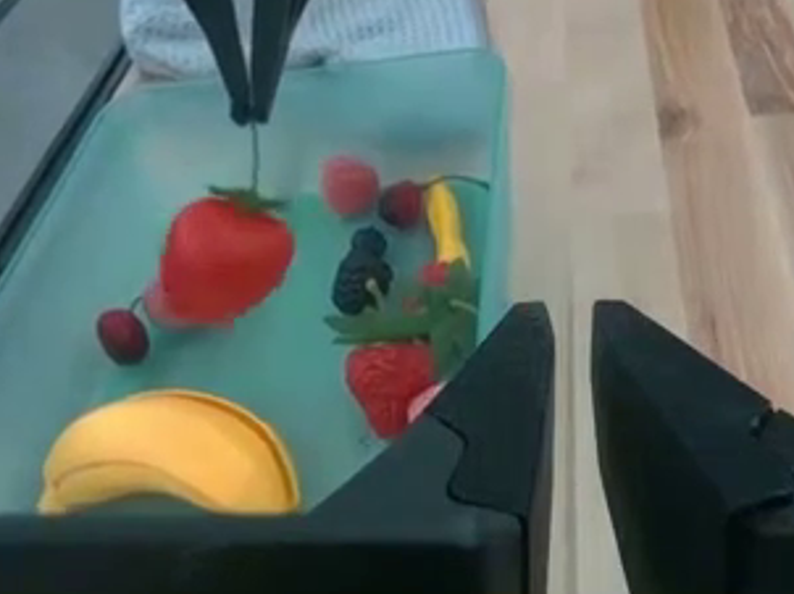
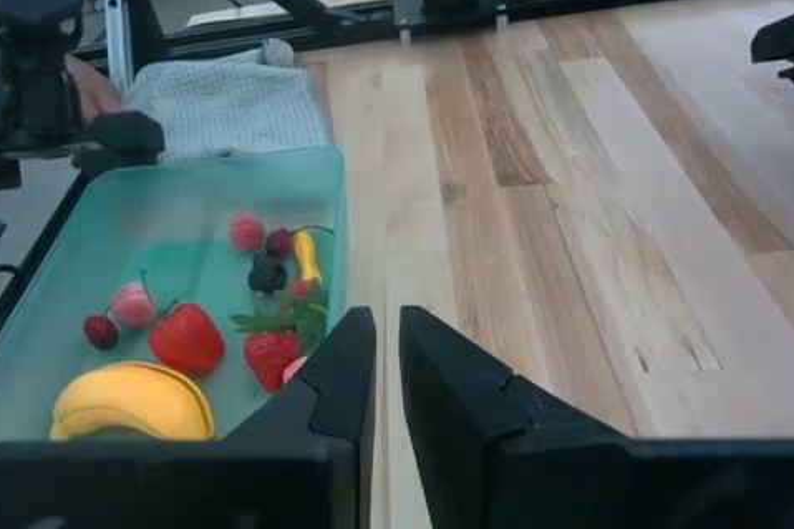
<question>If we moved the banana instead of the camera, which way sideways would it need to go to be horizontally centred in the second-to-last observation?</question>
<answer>right</answer>
